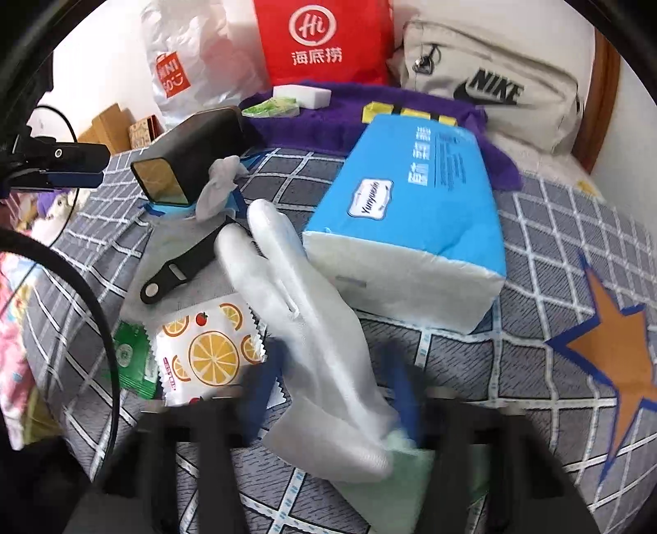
Input: camera to the checked bedspread near x=534, y=230 distance pls
[cm]
Output: around 16.5cm
Input: Compared with the surface at x=252, y=242, is the surface at x=221, y=275 farther from the camera? Yes or no?
Output: yes
Input: which is nearer, the surface at x=320, y=70 or the blue tissue pack near x=415, y=197
Output: the blue tissue pack near x=415, y=197
Input: Which sits in front relative to the camera, the surface at x=305, y=178 or the surface at x=372, y=408?
Output: the surface at x=372, y=408
Input: is the surface at x=197, y=319 closer than 6cm to the camera
Yes or no?
Output: no
Input: please estimate depth for the surface at x=184, y=386
[cm]
Output: around 11.0cm
